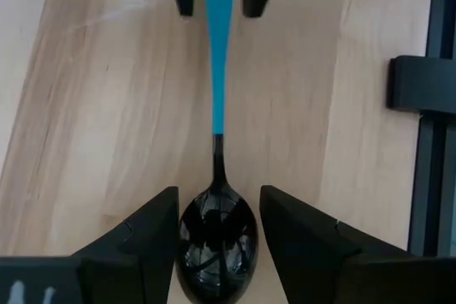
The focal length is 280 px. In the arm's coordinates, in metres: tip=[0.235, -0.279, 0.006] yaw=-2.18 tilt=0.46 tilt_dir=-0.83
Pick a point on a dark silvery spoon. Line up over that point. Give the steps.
Dark silvery spoon: pixel (219, 238)
Where the gripper would land: (217, 200)
Gap right in the picture ≈ 0.000 m
Gap up in the picture ≈ -0.014 m
Picture right, in the arm's axes = (cos(yaw), sin(yaw)) = (cos(-2.18), sin(-2.18)) = (-0.572, -0.820)
Picture up, in the arm's axes = (-sin(yaw), cos(yaw)) = (0.820, -0.572)
Move = gap right × picture right + gap up × picture up = 0.000 × (-0.572, -0.820) + (-0.014) × (0.820, -0.572) = (-0.011, 0.008) m
New position = tip + move = (0.235, -0.279) + (-0.011, 0.008) = (0.224, -0.271) m
Length of the move = √((-0.011)² + 0.008²) = 0.014 m
Already lined up (within 0.02 m)? 0.014 < 0.02, so yes
